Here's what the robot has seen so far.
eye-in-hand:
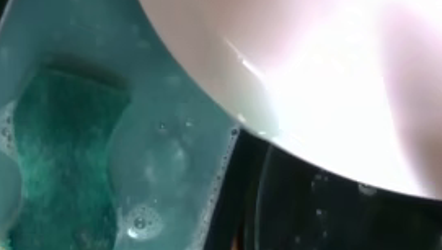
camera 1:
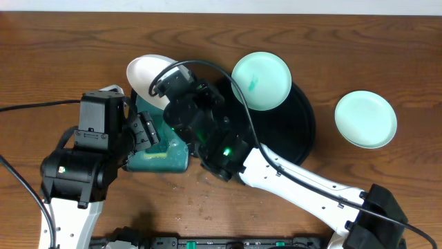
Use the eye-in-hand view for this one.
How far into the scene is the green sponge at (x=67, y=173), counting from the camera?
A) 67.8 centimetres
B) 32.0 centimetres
B)
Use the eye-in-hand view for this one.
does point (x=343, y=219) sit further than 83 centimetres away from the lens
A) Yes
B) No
B)
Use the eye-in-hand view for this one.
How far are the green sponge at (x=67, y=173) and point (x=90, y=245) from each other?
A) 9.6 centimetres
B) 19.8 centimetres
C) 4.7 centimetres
C)
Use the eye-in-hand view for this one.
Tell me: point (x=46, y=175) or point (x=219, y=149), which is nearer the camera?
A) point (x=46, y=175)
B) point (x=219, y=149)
A)
